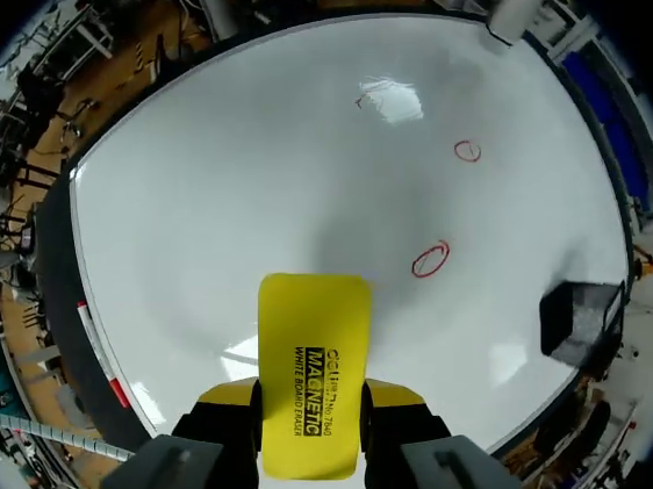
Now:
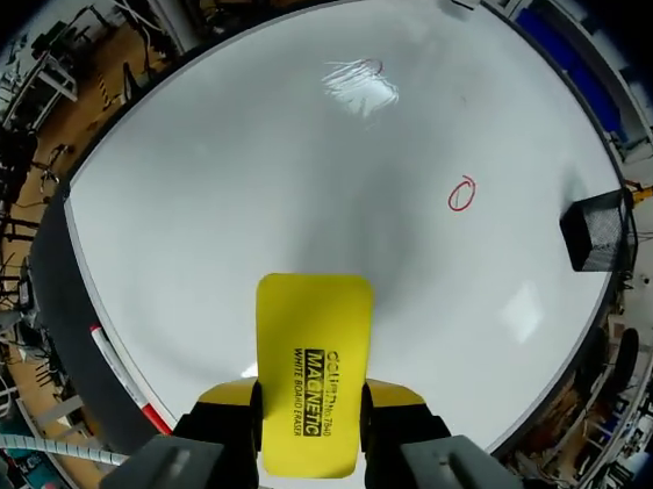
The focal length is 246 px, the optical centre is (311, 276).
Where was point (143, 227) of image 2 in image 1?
[130, 228]
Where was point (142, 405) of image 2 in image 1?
[110, 379]
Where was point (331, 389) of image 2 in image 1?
moved
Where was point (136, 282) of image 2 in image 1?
[119, 276]
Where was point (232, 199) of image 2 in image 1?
[206, 223]
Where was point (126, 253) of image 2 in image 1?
[113, 248]
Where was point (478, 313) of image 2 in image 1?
[415, 376]
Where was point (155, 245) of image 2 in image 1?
[137, 248]
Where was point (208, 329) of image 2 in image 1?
[170, 332]
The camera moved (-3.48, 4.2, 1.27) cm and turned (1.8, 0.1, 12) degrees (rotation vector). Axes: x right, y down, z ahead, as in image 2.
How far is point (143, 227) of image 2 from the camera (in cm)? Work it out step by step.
In image 1: (130, 228)
Lens distortion: too large to triangulate
Depth ≈ 18.4 cm
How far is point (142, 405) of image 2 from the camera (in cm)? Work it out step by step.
In image 1: (110, 379)
Lens distortion: too large to triangulate
Depth ≈ 18.2 cm
